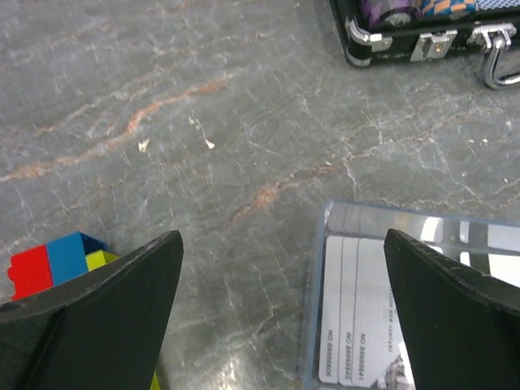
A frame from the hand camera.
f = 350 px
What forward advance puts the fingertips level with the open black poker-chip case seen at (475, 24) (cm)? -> 17.1 centimeters
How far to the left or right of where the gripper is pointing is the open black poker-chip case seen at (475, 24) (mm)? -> 136 millimeters right
